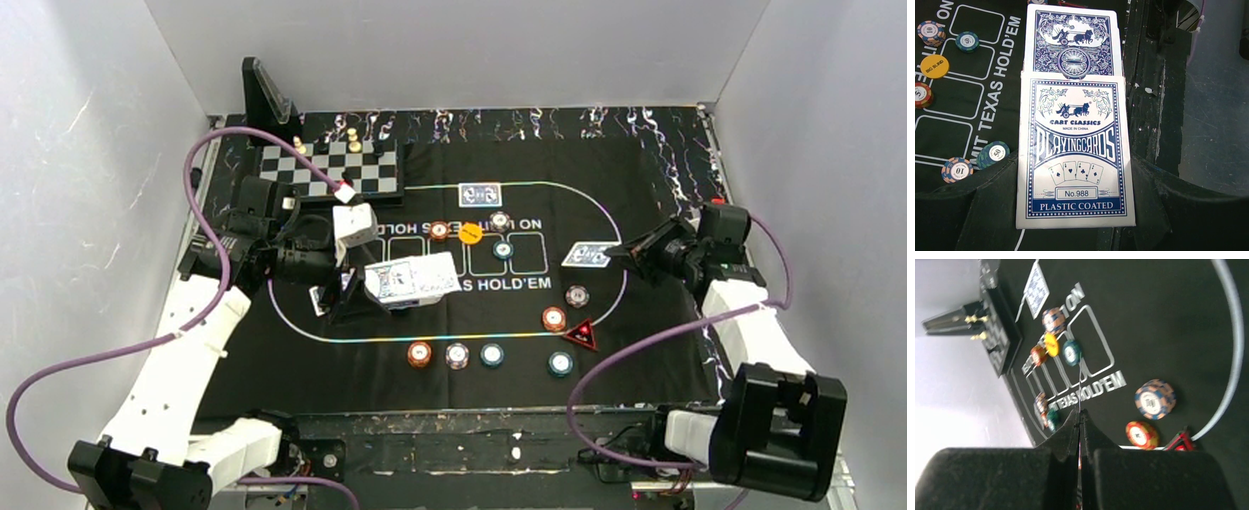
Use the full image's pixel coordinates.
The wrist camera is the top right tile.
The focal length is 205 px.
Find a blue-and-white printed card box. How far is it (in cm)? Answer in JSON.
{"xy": [1074, 157], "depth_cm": 11.1}
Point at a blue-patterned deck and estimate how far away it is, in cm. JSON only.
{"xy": [1072, 42], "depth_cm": 13.2}
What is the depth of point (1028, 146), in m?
0.111
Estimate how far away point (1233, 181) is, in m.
0.435
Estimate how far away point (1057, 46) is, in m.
0.130
